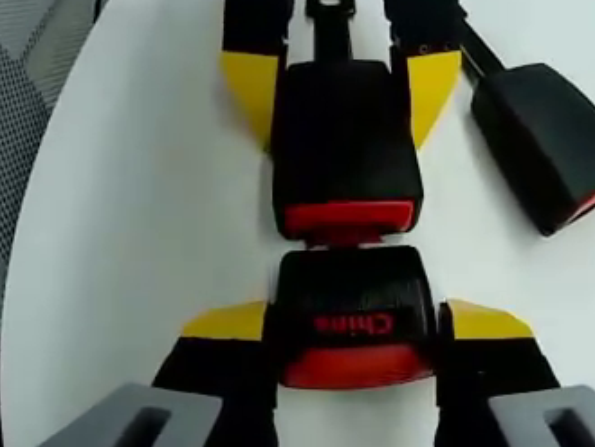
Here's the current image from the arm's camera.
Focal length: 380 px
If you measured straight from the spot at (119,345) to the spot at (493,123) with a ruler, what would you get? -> 183 millimeters
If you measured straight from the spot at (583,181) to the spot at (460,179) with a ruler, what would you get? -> 54 millimeters
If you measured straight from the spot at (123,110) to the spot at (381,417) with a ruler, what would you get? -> 184 millimeters
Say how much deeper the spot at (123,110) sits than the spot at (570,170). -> 63 millimeters
